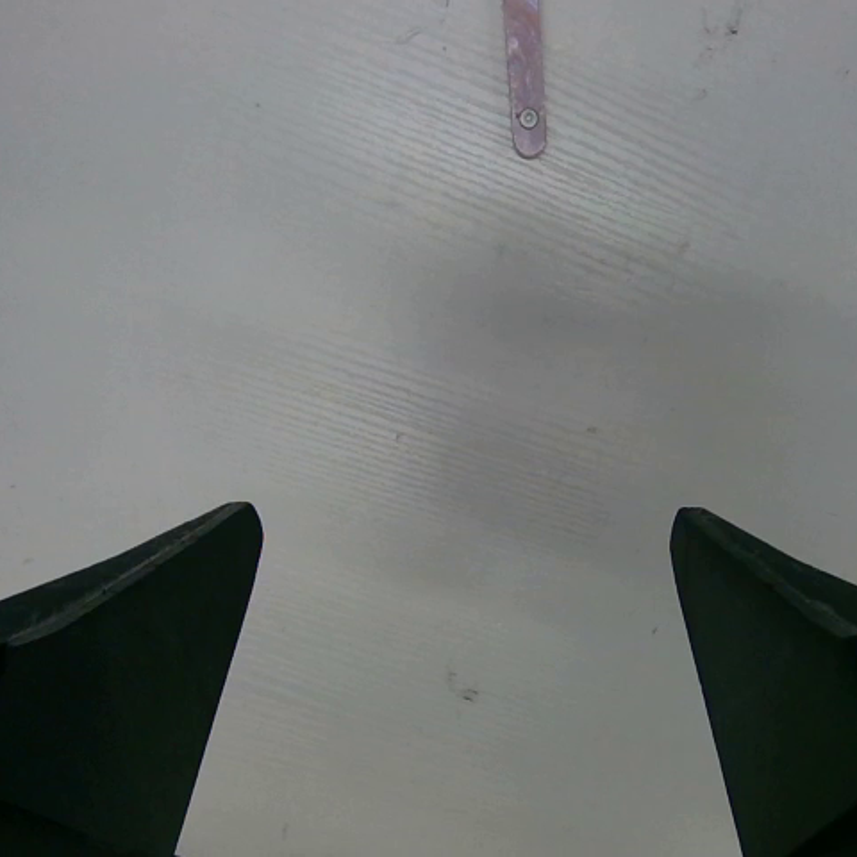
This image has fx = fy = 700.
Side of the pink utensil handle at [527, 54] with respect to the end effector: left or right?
From what I can see, right.
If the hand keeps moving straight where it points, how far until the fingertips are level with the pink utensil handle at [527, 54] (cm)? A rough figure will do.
Around 16 cm to go.
